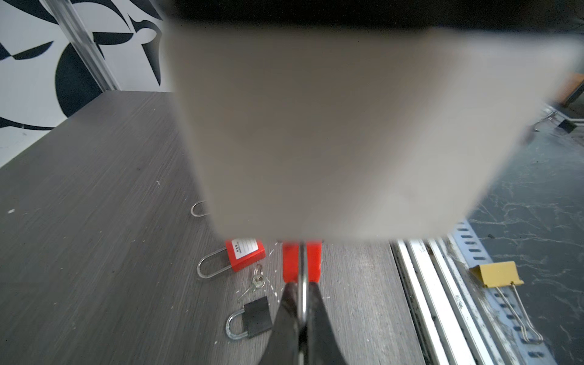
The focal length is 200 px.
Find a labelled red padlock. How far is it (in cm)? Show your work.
Pixel: (246, 251)
Endpoints: (198, 263), (264, 248)
Span in the image = sqrt((264 - 198)^2 + (263 - 248)^2) = 68 px
Actual span: about 9.4 cm
Distance from the camera = focal length * actual span / span in the image = 200 * 9.4 / 68 = 27.6 cm
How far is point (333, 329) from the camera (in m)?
0.236
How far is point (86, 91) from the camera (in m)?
0.577
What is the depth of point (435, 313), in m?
0.250
